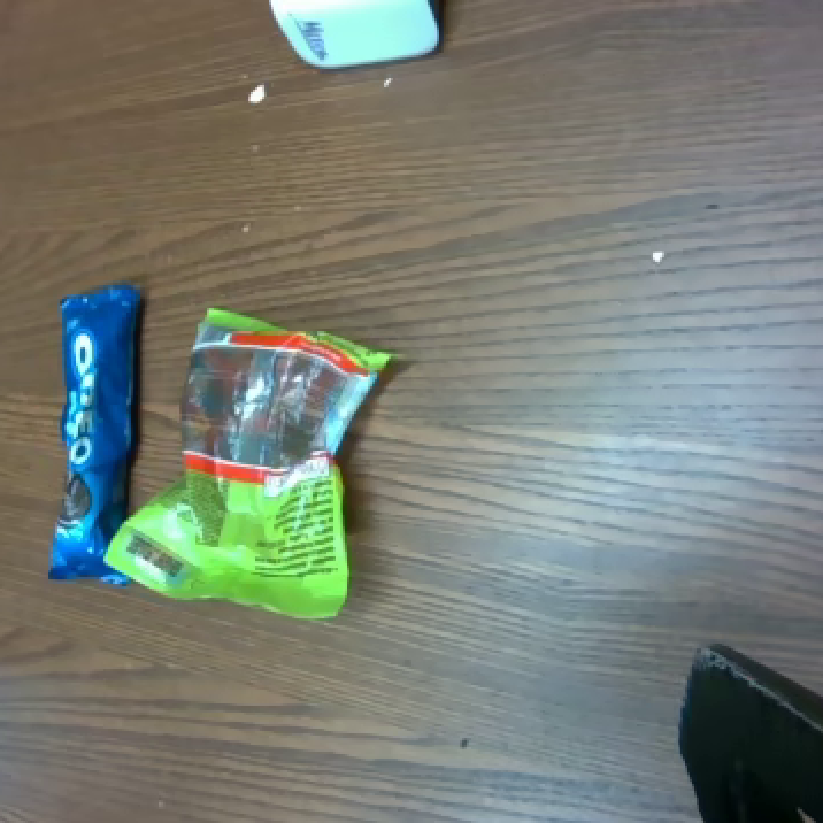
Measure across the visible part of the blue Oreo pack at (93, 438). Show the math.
Real size ≈ 18.5 cm
Edges: (88, 574), (100, 290)
Apparent size = √((100 − 88)² + (574 − 290)²) = 284 px
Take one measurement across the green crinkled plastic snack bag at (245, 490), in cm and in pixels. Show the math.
Real size ≈ 14.8 cm
Edges: (221, 596), (282, 329)
Apparent size = √((282 − 221)² + (596 − 329)²) = 274 px
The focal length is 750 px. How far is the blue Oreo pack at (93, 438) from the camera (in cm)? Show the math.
Depth = focal length × real size / apparent size = 750 × 18.5 / 284 = 48.9 cm
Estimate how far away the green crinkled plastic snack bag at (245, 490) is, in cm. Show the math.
Depth = focal length × real size / apparent size = 750 × 14.8 / 274 = 40.5 cm
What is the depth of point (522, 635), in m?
0.373
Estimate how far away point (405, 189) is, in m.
0.428
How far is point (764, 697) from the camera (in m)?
0.078
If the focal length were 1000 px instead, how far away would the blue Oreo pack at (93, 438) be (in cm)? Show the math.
Depth = focal length × real size / apparent size = 1000 × 18.5 / 284 = 65.1 cm
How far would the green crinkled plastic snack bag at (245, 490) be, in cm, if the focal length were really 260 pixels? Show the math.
Depth = focal length × real size / apparent size = 260 × 14.8 / 274 = 14.0 cm
